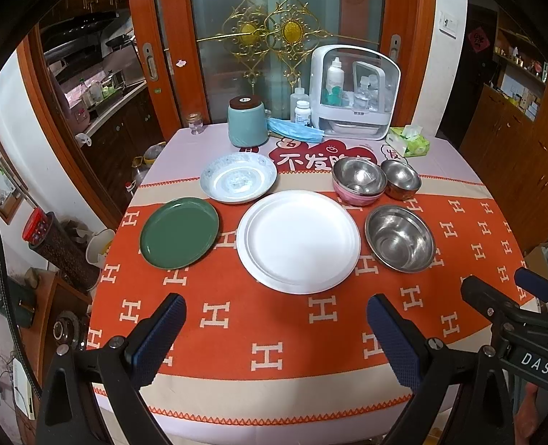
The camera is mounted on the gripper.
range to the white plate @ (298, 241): 40.5 centimeters.
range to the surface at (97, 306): 31.8 centimeters.
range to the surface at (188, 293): 34.6 centimeters.
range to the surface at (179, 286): 35.4 centimeters.
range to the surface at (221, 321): 31.7 centimeters.
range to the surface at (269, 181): 48.7 centimeters.
